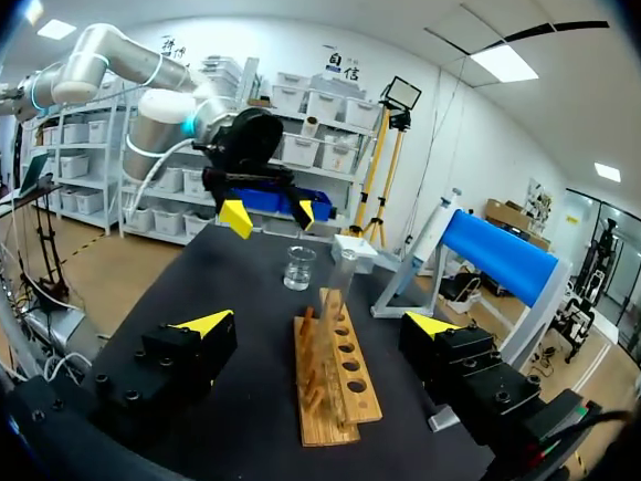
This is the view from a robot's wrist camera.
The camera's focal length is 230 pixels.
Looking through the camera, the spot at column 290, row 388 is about 11 in away.
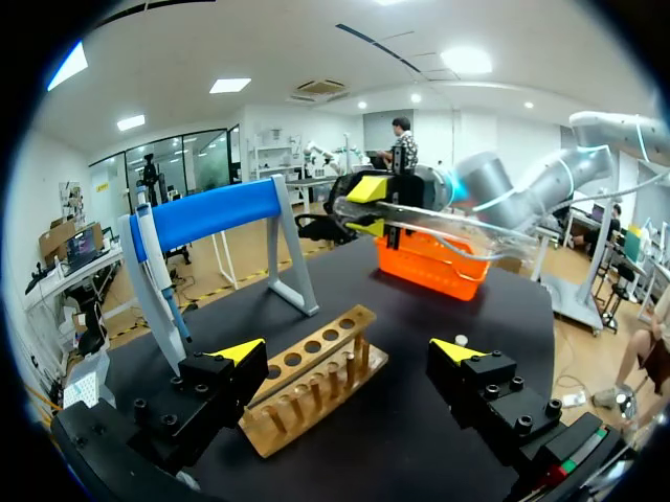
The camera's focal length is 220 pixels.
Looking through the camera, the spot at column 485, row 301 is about 18 in away.
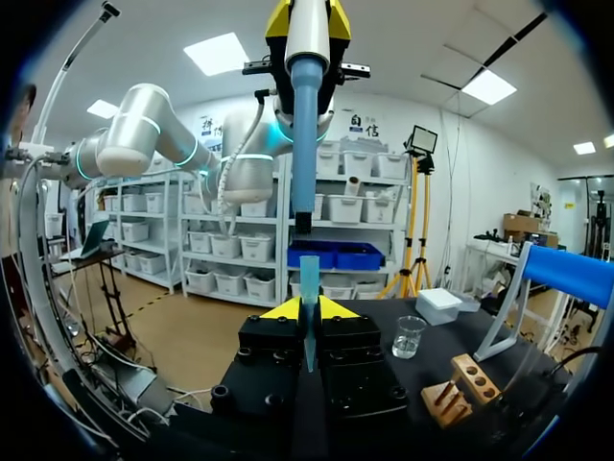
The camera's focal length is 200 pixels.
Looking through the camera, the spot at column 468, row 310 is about 17 in away.
